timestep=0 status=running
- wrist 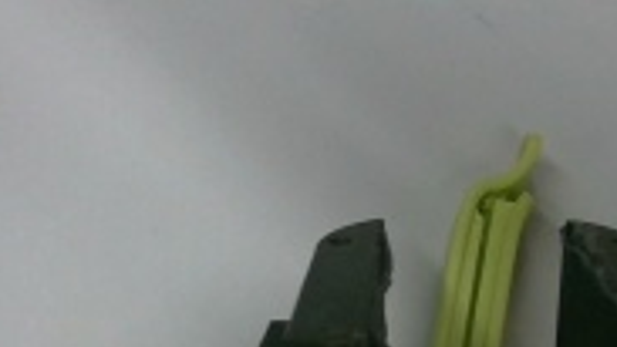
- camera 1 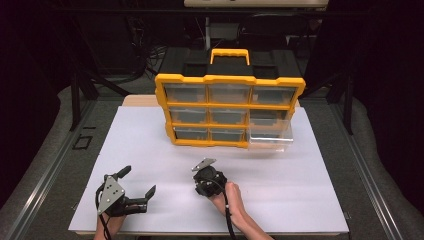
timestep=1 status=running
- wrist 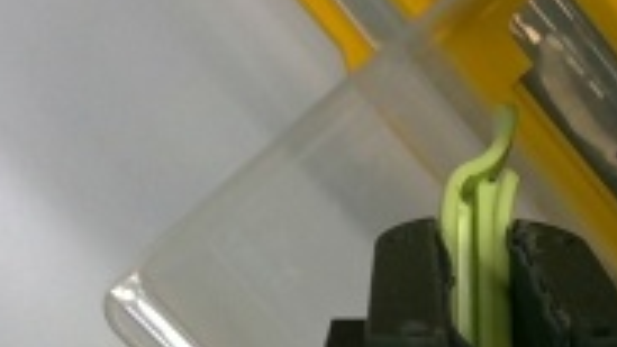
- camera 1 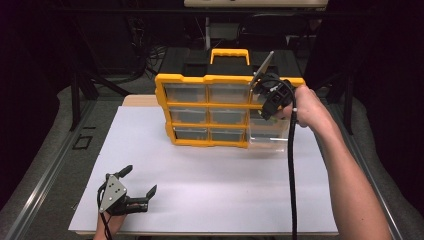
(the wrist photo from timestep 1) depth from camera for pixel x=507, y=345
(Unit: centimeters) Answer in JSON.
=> {"estimate_cm": 9.0}
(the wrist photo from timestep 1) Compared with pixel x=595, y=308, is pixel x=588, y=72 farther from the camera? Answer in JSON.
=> {"estimate": true}
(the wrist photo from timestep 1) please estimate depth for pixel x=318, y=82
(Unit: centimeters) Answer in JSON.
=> {"estimate_cm": 34.4}
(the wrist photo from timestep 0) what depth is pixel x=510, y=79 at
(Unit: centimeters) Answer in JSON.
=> {"estimate_cm": 14.0}
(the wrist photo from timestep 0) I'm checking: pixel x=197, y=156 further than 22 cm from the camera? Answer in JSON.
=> {"estimate": false}
